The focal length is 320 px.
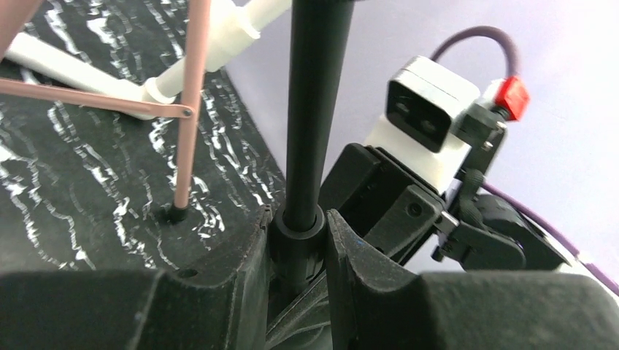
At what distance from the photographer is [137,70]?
0.40m

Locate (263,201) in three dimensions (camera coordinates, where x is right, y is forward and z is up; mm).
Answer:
(-65, 516, -39)

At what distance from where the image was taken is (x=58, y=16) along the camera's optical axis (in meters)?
0.34

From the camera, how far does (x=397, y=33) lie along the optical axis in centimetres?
50.9

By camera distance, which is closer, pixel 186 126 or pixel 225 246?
pixel 225 246

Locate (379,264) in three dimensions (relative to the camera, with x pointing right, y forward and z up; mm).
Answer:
(20, 83, -23)

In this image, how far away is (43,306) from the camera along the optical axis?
3.1cm

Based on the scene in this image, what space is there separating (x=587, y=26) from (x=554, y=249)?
14.60 inches

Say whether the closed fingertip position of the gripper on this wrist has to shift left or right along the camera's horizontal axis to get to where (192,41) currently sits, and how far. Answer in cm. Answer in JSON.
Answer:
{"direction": "left", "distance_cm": 6.9}

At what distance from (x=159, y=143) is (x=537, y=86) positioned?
1.736 ft

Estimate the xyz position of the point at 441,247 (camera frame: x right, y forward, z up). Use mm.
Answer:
(111, 251, -56)

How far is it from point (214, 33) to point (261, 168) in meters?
0.28

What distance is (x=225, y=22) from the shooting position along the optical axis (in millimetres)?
292

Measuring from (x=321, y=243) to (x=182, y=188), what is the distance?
8.89 inches

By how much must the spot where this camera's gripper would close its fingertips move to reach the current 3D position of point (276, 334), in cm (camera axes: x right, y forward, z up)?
(-1.2, 1.3, -6.3)

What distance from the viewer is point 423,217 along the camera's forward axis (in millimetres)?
171

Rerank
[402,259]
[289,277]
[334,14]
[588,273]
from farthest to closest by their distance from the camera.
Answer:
[588,273]
[402,259]
[289,277]
[334,14]

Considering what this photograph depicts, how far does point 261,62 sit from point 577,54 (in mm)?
493

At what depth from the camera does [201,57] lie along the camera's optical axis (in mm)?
211

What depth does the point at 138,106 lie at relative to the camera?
229mm

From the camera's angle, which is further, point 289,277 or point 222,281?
point 289,277

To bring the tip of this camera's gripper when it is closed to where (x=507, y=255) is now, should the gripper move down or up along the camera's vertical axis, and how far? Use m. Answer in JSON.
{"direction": "down", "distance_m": 0.039}

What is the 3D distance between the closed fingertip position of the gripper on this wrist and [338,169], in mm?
55

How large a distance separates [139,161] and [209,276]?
32.0 cm

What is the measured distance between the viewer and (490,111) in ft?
0.53

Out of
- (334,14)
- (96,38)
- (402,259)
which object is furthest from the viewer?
(96,38)

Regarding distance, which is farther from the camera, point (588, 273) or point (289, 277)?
point (588, 273)
